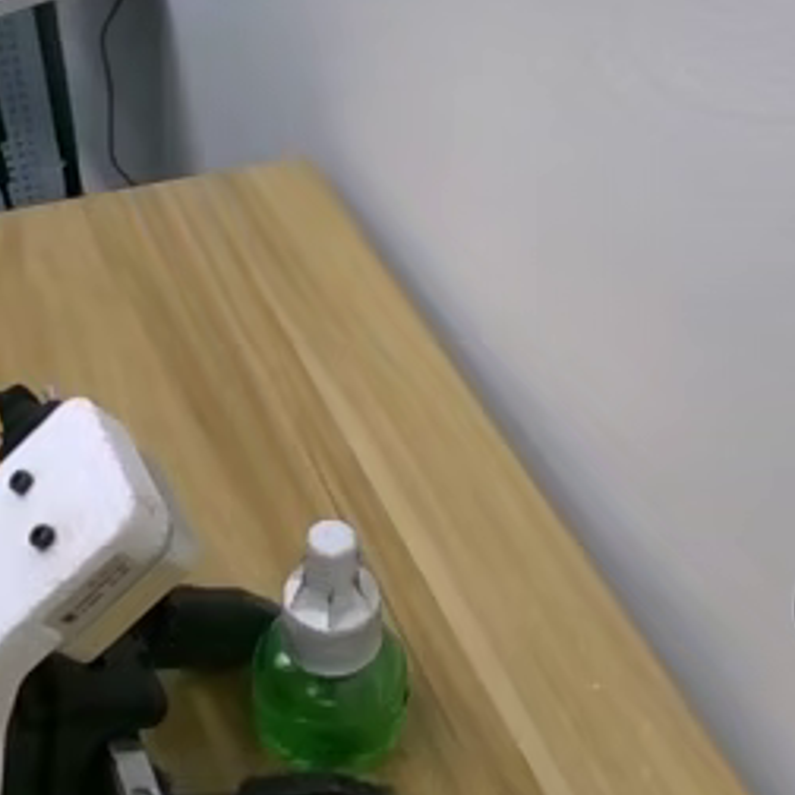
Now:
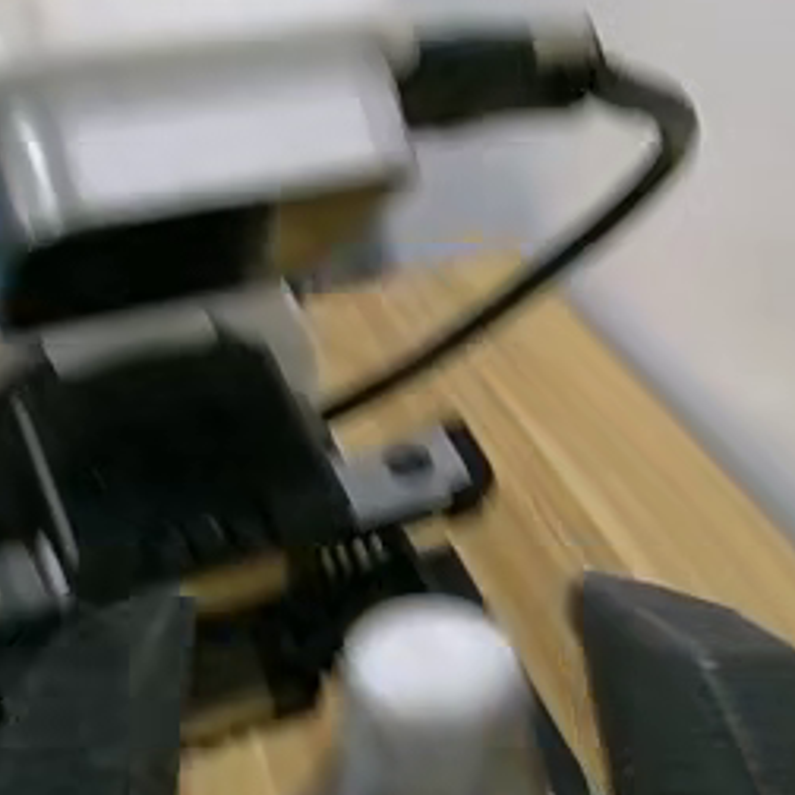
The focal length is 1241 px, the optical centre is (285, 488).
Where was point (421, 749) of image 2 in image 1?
moved
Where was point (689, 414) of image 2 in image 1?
[465, 345]
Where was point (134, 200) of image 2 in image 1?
moved
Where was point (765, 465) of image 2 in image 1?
[531, 404]
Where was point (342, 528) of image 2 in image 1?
moved
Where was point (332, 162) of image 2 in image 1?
moved
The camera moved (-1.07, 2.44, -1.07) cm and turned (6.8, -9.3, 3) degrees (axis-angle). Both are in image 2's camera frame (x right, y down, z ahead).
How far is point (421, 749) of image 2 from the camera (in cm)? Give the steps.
Match in image 1: it moved, so can't triangulate
Depth ≈ 8.9 cm
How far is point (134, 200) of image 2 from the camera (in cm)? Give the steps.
Match in image 1: it moved, so can't triangulate
Depth ≈ 10.4 cm
